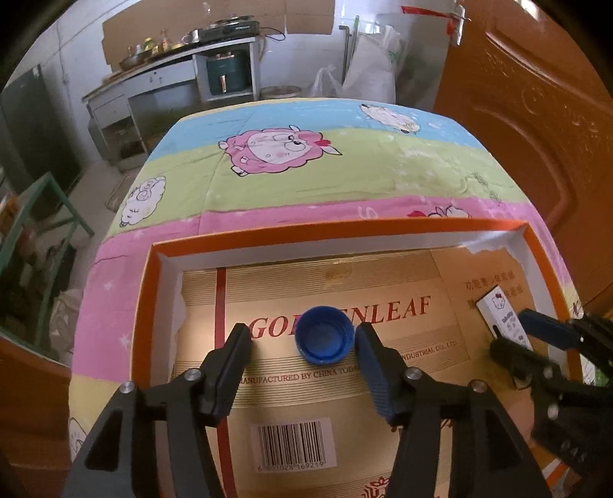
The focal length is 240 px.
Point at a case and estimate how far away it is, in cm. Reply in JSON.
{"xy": [504, 312], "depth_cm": 11.7}
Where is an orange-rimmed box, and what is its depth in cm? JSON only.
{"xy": [329, 228], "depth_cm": 13.0}
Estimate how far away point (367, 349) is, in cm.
9.8
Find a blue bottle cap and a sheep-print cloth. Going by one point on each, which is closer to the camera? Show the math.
Blue bottle cap: pixel (323, 340), depth ≈ 12.0 cm
Sheep-print cloth: pixel (306, 164), depth ≈ 21.2 cm
Depths: 12.0 < 21.2
Closer to the camera: blue bottle cap
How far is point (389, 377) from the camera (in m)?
0.076
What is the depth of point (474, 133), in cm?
50.2
